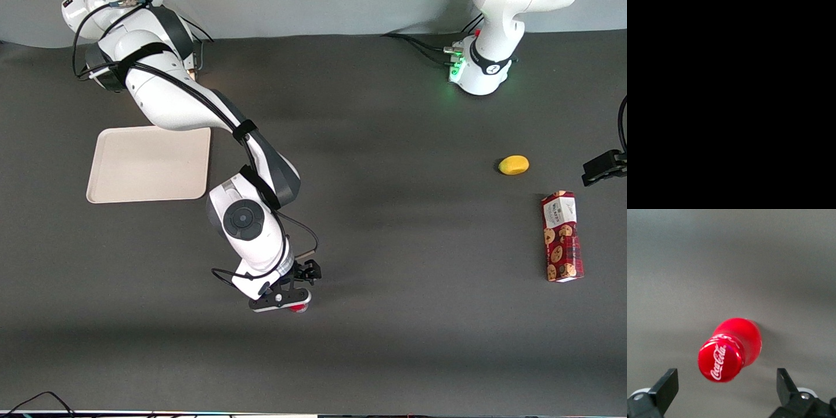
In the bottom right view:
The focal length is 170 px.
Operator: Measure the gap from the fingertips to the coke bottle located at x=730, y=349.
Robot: Roughly 7.1 cm
